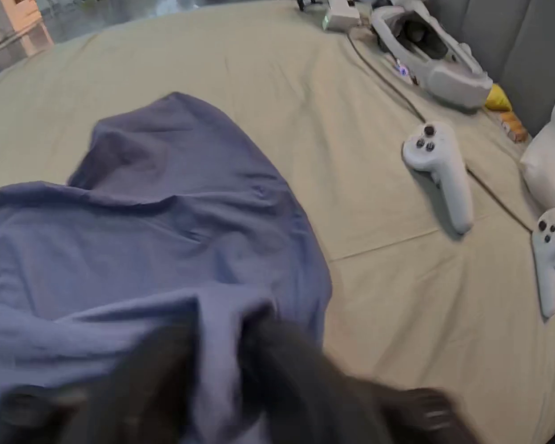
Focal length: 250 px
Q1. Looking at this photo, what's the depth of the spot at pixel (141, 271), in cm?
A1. about 18.4 cm

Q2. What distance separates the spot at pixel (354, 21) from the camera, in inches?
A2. about 16.5 in

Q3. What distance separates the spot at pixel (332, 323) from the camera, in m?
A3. about 0.182 m

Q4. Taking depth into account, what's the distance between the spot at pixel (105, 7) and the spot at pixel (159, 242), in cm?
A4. about 468.1 cm

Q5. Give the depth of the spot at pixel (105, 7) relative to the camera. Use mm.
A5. about 2298 mm

